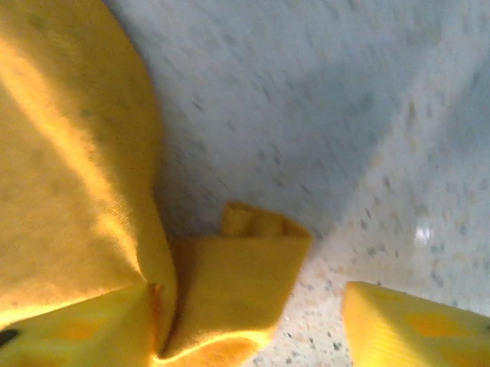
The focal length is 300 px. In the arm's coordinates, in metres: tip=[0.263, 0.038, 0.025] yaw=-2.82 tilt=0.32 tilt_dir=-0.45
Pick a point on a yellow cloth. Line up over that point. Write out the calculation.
Yellow cloth: pixel (82, 236)
Spot straight below the gripper: (250, 297)
Error right in the image ≈ -0.061 m
Error up in the image ≈ 0.014 m
Image right, in the arm's axes = (cos(yaw), sin(yaw)) = (cos(-2.82), sin(-2.82)) = (-0.949, -0.316)
Image up, in the arm's axes = (-sin(yaw), cos(yaw)) = (0.316, -0.949)
Move = error right × image right + error up × image up = -0.061 × (-0.949, -0.316) + 0.014 × (0.316, -0.949) = (0.062, 0.006) m
Target = tip + move = (0.263, 0.038) + (0.062, 0.006) = (0.325, 0.044) m
Length of the move = √(0.062² + 0.006²) = 0.062 m
Lined up before the move (within 0.02 m)? 0.062 ≥ 0.02, so no
